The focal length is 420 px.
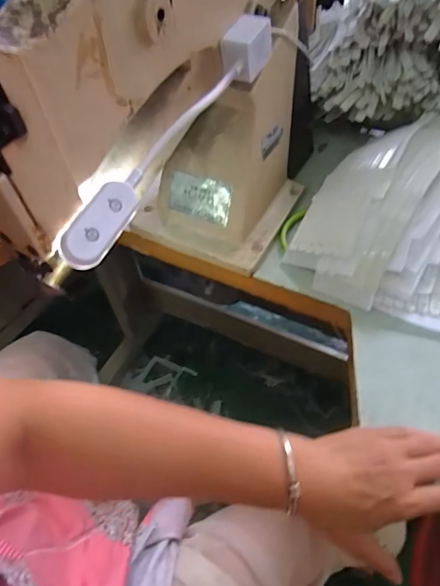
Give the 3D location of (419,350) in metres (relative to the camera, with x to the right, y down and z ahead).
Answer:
(0.218, 0.063, 0.463)

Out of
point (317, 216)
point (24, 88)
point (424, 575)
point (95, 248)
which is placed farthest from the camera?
point (424, 575)

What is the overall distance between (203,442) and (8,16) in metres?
0.320

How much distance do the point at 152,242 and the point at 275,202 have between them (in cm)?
18.2

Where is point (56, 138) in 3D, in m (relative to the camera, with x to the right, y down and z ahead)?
(-0.109, -0.103, 0.281)

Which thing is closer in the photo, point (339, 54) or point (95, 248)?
point (95, 248)

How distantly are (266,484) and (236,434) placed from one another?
43mm

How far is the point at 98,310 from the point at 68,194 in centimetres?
113.9

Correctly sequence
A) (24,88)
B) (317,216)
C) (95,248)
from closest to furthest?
(24,88)
(95,248)
(317,216)

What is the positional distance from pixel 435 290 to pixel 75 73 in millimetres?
427

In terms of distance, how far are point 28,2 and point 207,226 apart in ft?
1.082

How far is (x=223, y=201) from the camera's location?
54.0 cm

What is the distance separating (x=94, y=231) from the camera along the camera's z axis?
0.314 m

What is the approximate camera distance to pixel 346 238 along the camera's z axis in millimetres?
505

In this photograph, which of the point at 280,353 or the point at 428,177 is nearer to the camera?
the point at 428,177

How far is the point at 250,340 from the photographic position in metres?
1.147

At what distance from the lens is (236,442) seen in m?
0.337

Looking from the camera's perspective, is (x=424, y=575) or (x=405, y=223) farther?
(x=424, y=575)

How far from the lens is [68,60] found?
0.277 meters

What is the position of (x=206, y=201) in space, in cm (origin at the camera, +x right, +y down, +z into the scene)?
(-1.8, -11.8, 54.9)

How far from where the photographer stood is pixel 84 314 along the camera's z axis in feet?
4.615

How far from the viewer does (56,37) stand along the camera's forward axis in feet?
0.870

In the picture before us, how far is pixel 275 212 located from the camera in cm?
58.6
